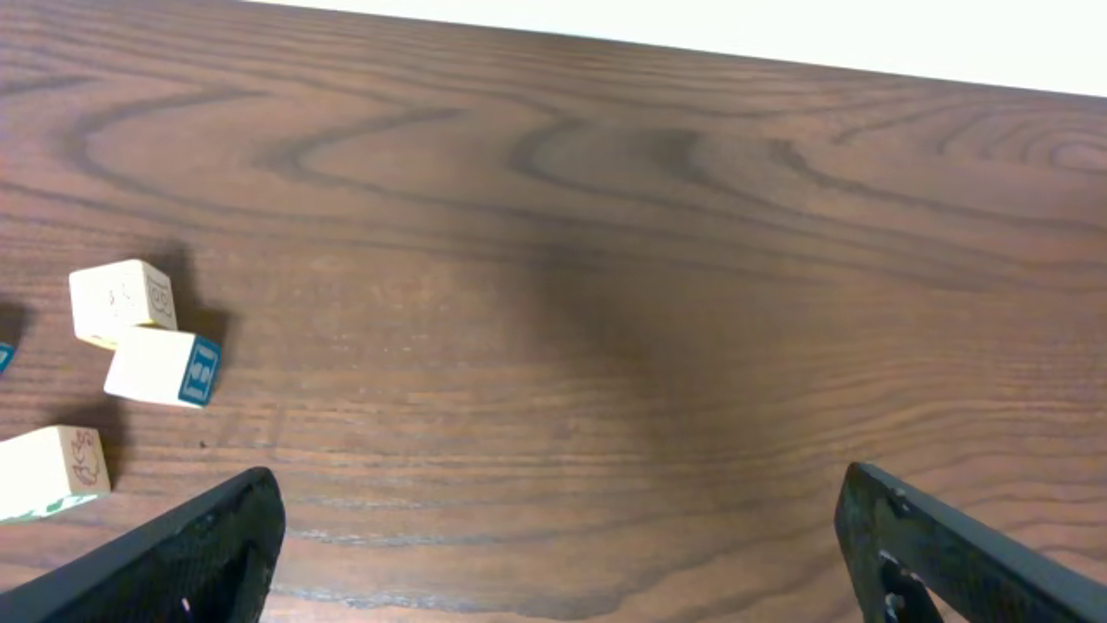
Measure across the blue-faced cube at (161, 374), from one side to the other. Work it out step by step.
Actual size ~ 3.1 cm
Edges: (158, 402), (168, 331)
Apparent size = sqrt((168 - 158)**2 + (402 - 331)**2) = 72 px
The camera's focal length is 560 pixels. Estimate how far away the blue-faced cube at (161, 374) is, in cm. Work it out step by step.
Distance from the camera = focal length * actual size / apparent size = 560 * 3.1 / 72 = 24.1 cm
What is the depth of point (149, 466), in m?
0.259
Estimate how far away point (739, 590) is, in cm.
28.1
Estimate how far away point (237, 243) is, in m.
0.294
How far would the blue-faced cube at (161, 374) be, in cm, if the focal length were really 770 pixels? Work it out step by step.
Distance from the camera = focal length * actual size / apparent size = 770 * 3.1 / 72 = 33.2 cm
